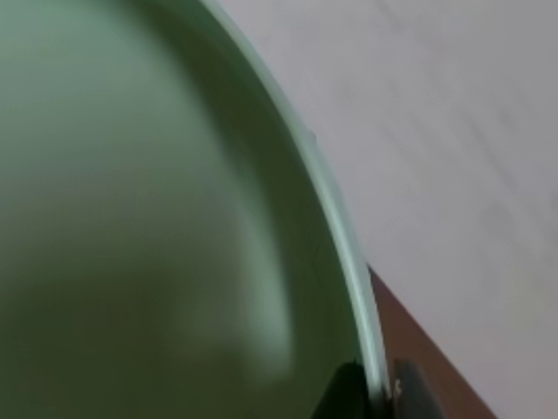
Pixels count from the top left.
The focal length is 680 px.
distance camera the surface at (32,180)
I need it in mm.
141
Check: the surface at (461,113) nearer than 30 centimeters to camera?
no
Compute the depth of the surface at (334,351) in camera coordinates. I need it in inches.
4.5
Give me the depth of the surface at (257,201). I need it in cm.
12.1
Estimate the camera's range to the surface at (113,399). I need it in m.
0.138
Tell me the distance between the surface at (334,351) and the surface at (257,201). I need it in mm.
29
